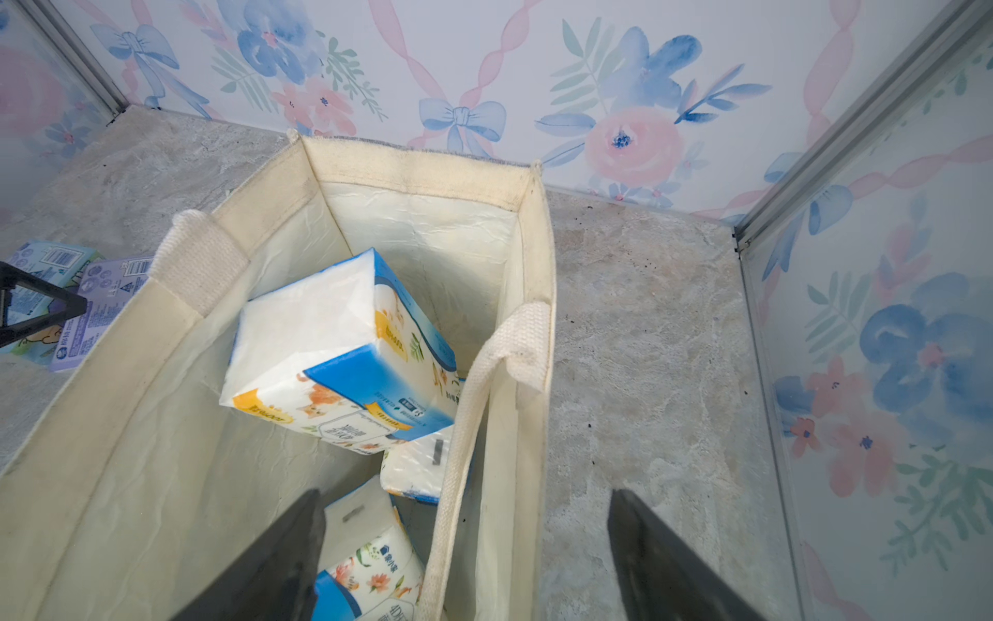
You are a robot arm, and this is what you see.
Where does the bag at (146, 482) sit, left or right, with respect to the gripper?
For the bag at (146, 482), it's left.

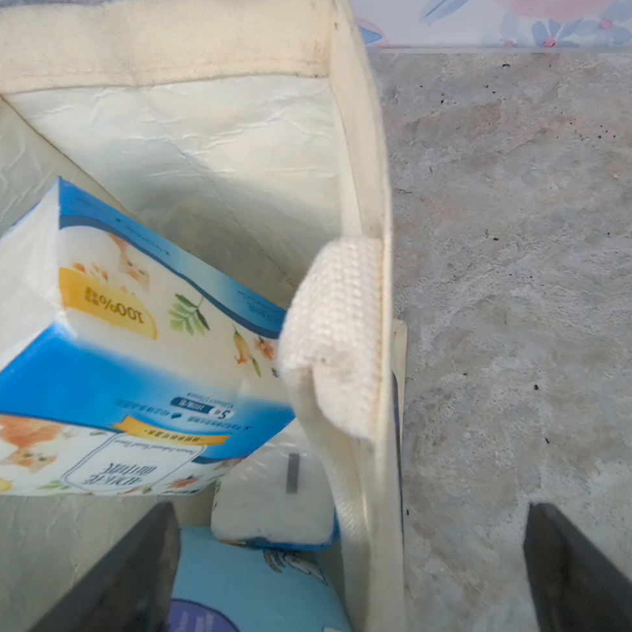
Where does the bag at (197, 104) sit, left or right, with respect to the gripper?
For the bag at (197, 104), it's left.

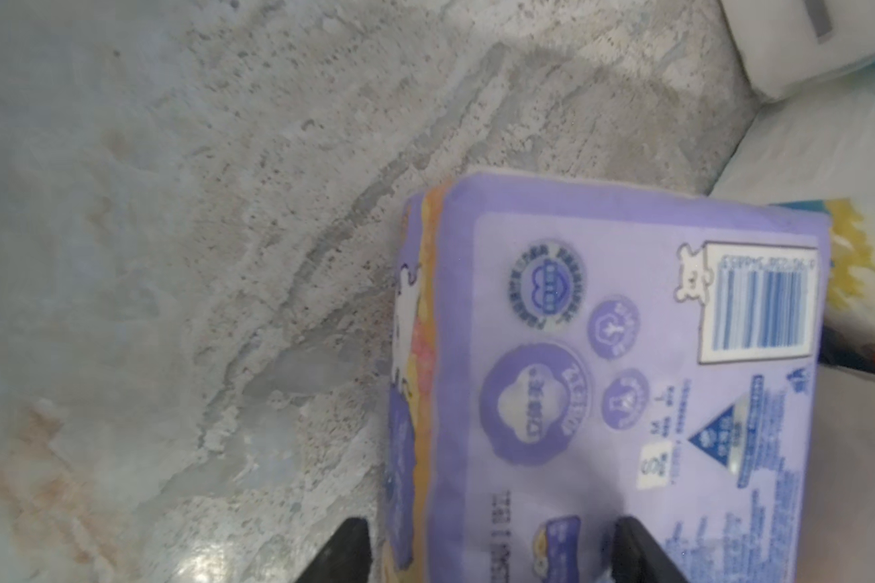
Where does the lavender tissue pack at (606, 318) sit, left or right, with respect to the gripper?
For the lavender tissue pack at (606, 318), it's right.

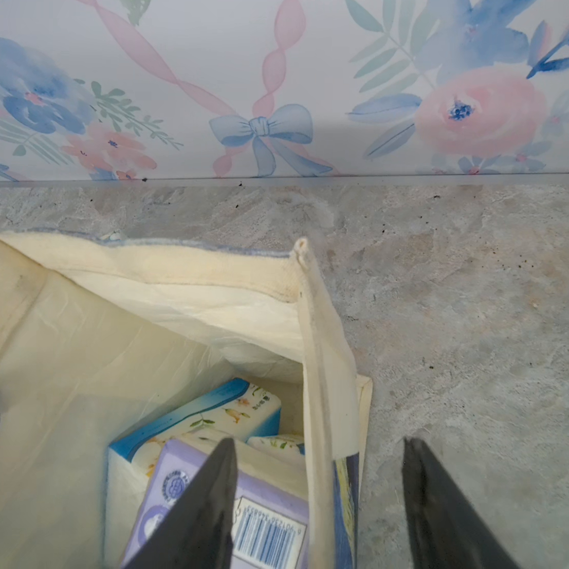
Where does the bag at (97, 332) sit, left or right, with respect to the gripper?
For the bag at (97, 332), it's left.

